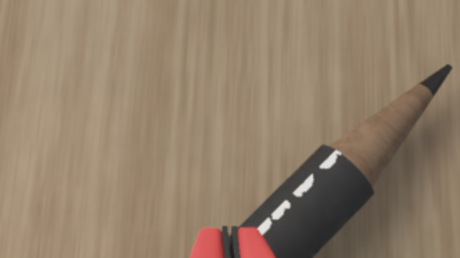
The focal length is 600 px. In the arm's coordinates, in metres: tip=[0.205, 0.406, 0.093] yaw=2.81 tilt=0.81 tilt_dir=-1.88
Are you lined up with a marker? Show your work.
Marker: at (285, 230)
Spot straight below the gripper: (221, 240)
Offset right in the picture ≈ 0.014 m
Offset up in the picture ≈ 0.002 m
Picture right, in the arm's axes = (cos(yaw), sin(yaw)) = (cos(2.81), sin(2.81)) = (-0.946, 0.326)
Picture up, in the arm's axes = (-sin(yaw), cos(yaw)) = (-0.326, -0.946)
Move = offset right · picture right + offset up · picture up = 0.014 · (-0.946, 0.326) + 0.002 · (-0.326, -0.946) = (-0.014, 0.003) m
New position = tip + move = (0.205, 0.406) + (-0.014, 0.003) = (0.191, 0.409) m
Length of the move = √((-0.014)² + 0.003²) = 0.014 m
Lined up (within 0.02 m)? 0.014 < 0.02, so yes
